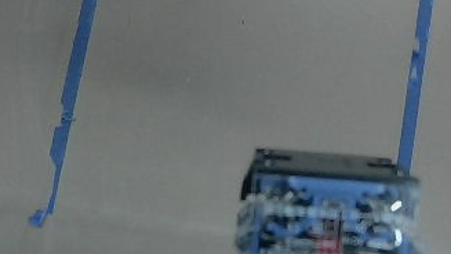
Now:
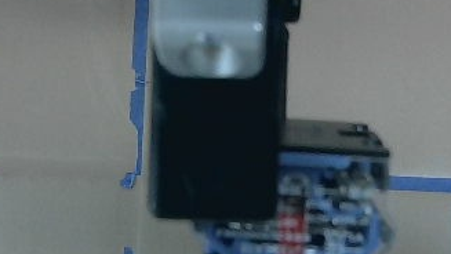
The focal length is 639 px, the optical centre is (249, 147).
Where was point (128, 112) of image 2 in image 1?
[49, 147]
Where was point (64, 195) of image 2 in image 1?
out of view
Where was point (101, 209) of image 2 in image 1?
[4, 245]
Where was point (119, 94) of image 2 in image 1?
[43, 128]
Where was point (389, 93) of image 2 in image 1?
hidden
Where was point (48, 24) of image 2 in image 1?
out of view
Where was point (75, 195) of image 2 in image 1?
out of view
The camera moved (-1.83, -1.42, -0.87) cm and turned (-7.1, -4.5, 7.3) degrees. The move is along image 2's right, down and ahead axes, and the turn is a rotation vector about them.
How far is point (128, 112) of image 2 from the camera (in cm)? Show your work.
In image 1: (49, 147)
Lens distortion: small
With the camera's turn undone = (49, 147) rotated by (7.1, 4.5, -7.3) degrees = (99, 90)
Disparity in x = 99 - 128 = -29 px
Pixels from centre = 99 - 249 = -150 px
Depth = (focal length * move right - pixels from centre * move ahead) / disparity = (639 * (-1.83) - (-150) * (-0.87)) / (-29) = (-1169.37 - 130.5) / (-29) = -1299.87 / (-29) = 44.8 cm
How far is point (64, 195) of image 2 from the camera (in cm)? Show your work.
In image 1: out of view, so can't triangulate
Estimated depth ≈ 45.6 cm
